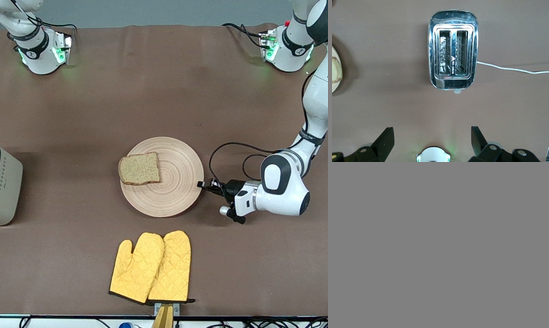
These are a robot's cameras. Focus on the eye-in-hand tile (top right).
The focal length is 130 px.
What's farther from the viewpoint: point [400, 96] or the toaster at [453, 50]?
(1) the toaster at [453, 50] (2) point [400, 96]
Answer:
(2) point [400, 96]
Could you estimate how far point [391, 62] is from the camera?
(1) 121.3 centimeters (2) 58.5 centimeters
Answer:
(2) 58.5 centimeters
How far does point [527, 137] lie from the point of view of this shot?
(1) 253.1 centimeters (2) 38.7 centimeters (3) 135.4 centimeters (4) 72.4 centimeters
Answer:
(4) 72.4 centimeters
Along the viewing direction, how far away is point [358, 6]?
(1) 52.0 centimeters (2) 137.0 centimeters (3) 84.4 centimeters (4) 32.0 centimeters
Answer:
(1) 52.0 centimeters
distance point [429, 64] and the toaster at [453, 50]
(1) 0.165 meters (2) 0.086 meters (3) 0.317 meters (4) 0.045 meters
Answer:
(2) 0.086 meters
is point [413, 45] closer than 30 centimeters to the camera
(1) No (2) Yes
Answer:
(1) No
